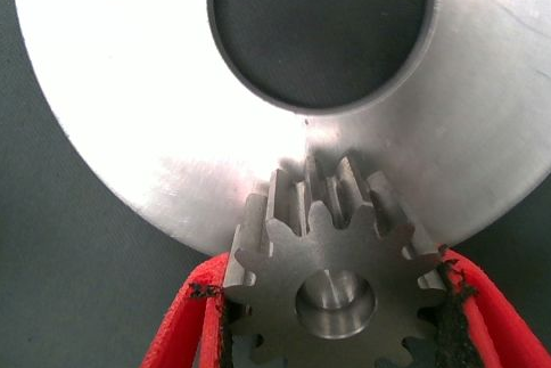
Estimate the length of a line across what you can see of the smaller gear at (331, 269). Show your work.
Actual size ≈ 3.8 cm
Edge pixels: (228, 269), (434, 269)
Apparent size = 434 - 228 = 206 px
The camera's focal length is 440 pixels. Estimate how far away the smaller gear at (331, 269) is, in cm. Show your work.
Depth = focal length · actual size / apparent size = 440 · 3.8 / 206 = 8.1 cm
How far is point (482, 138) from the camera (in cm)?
10.6
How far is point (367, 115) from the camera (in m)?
0.11
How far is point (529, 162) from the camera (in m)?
0.11
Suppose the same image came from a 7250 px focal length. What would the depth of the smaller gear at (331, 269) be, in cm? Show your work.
Depth = focal length · actual size / apparent size = 7250 · 3.8 / 206 = 133.7 cm
